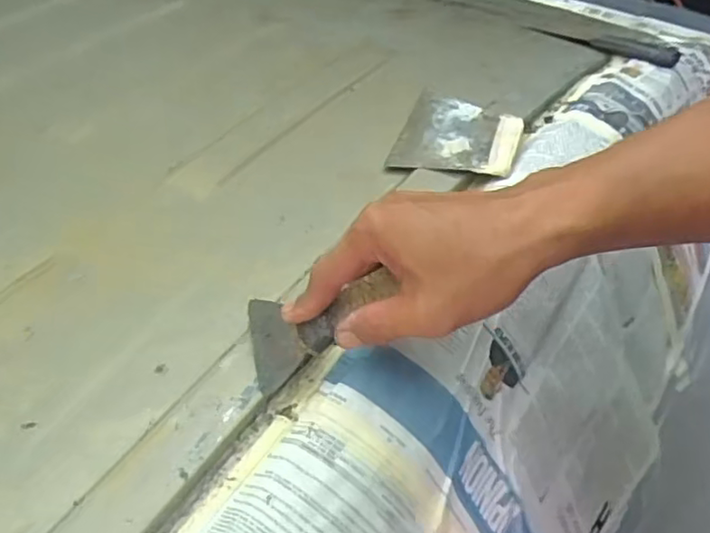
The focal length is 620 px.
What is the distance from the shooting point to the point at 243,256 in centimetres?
46.0

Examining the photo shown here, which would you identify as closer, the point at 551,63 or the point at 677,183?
the point at 677,183

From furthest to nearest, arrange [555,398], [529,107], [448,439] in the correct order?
[529,107], [555,398], [448,439]

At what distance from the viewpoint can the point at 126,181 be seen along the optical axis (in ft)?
1.662

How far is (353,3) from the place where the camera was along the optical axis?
821 mm

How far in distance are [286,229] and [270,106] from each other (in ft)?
0.555

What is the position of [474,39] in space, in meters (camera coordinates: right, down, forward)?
(0.142, -0.269, 0.741)

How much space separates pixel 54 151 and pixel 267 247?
0.781ft

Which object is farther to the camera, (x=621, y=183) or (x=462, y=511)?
(x=462, y=511)

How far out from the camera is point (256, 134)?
21.75 inches

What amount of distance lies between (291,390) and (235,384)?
35mm

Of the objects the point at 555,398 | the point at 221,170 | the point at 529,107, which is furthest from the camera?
the point at 529,107

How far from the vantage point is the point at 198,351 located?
15.54 inches

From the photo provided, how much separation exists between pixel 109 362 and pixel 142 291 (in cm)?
6.3

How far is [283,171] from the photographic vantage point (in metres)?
0.511

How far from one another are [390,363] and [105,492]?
0.571 ft

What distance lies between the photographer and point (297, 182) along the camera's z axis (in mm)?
501

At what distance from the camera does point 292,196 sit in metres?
0.491

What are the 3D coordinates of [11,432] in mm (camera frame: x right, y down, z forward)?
(-194, 94, 353)

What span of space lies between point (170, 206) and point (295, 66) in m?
0.237

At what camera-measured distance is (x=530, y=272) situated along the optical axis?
0.307 metres

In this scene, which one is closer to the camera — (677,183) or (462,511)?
(677,183)

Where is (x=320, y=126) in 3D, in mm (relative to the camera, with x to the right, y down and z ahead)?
(-31, -125, 556)
